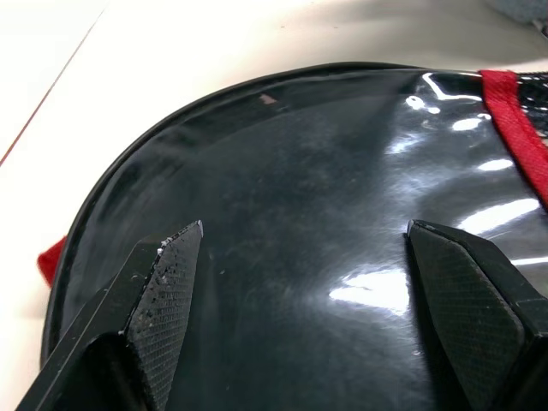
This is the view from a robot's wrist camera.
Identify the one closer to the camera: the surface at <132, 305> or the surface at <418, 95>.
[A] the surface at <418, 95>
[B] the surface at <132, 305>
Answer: B
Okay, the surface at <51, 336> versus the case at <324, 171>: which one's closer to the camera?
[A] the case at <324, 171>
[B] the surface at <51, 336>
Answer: B
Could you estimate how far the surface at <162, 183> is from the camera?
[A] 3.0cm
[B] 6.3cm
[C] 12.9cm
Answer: C
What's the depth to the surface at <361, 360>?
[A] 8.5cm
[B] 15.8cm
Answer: A
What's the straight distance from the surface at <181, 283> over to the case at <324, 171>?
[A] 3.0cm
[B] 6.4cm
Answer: B
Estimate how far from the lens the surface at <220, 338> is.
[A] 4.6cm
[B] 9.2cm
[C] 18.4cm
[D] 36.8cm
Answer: B
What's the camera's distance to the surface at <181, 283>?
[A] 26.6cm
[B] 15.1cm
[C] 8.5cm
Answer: C
